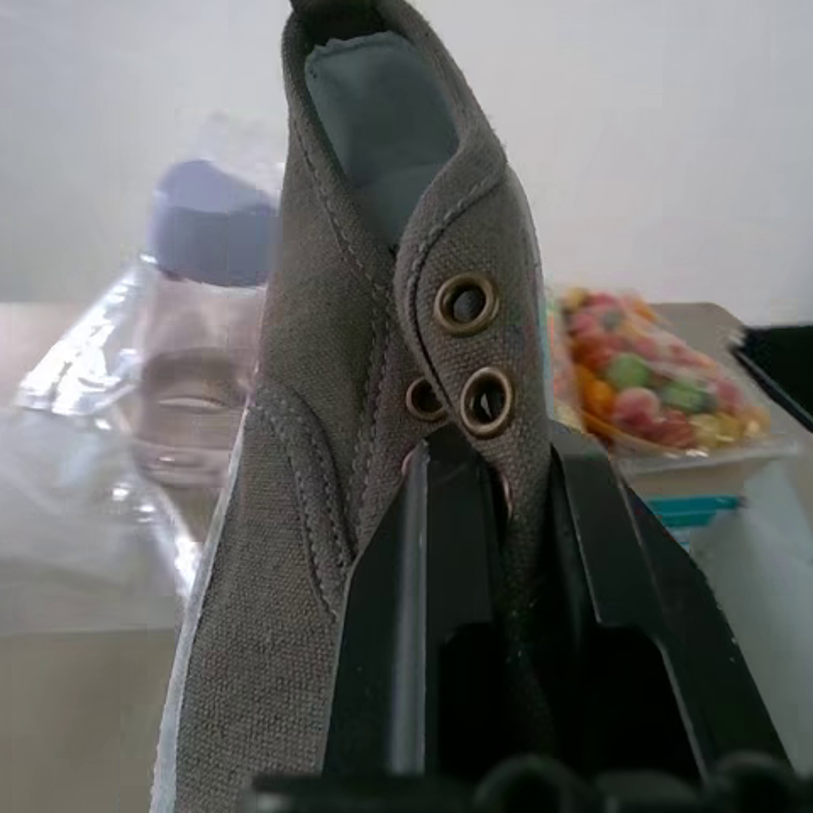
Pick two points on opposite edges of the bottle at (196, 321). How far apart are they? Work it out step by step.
True size ≈ 13.0 cm
Opposite edges: (169, 483), (222, 172)
Apparent size = √((222 - 169)² + (483 - 172)²) = 315 px
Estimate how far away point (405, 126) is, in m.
0.113
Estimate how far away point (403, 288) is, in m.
0.085
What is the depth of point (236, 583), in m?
0.097
